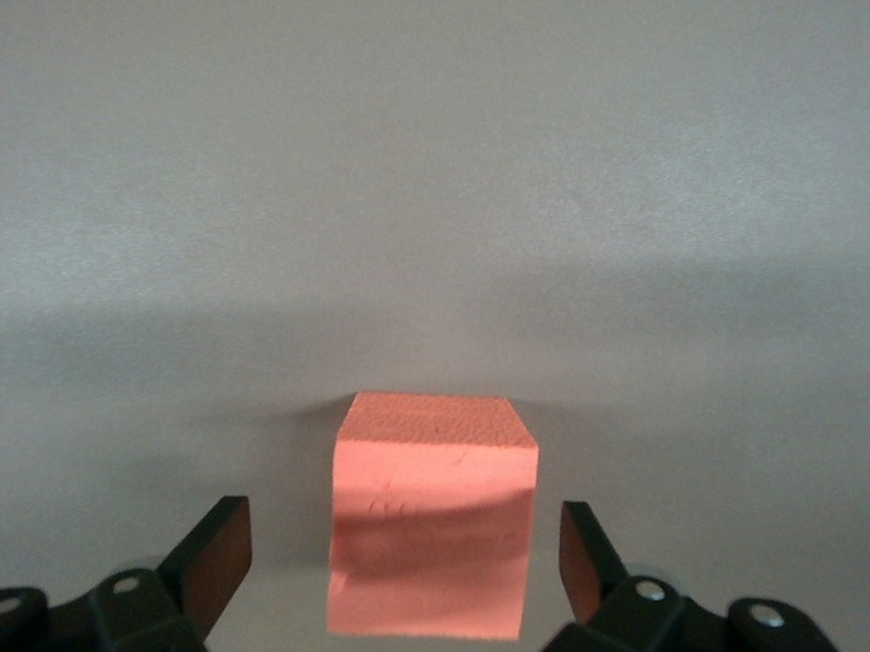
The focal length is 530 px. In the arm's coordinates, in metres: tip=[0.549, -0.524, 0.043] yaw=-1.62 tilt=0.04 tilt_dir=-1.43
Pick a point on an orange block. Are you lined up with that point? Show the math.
Orange block: at (432, 472)
Where the gripper would land: (406, 530)
Error right in the image ≈ 0.009 m
Error up in the image ≈ 0.022 m
Image right, in the arm's axes = (cos(yaw), sin(yaw)) = (cos(-1.62), sin(-1.62)) = (-0.049, -0.999)
Image up, in the arm's axes = (-sin(yaw), cos(yaw)) = (0.999, -0.049)
Move = error right × image right + error up × image up = 0.009 × (-0.049, -0.999) + 0.022 × (0.999, -0.049) = (0.022, -0.010) m
Target = tip + move = (0.549, -0.524) + (0.022, -0.010) = (0.571, -0.534) m
Distance to move = √(0.022² + (-0.010)²) = 0.024 m
Lined up (within 0.02 m)? 0.024 ≥ 0.02, so no
